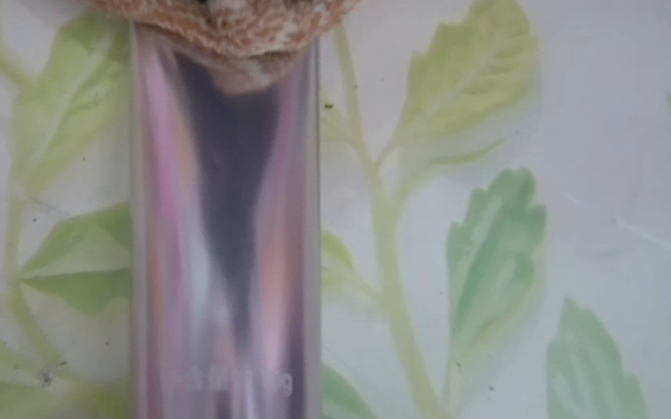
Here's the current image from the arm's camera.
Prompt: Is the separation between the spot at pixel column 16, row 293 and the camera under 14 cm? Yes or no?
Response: yes

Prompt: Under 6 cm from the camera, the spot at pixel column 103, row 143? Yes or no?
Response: no

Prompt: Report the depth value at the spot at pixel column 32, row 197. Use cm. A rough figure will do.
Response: 10

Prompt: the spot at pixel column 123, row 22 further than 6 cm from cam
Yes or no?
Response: yes

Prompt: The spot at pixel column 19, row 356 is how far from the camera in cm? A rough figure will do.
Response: 9

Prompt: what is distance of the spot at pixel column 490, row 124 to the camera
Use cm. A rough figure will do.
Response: 13

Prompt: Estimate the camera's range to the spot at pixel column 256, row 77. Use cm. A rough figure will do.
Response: 10

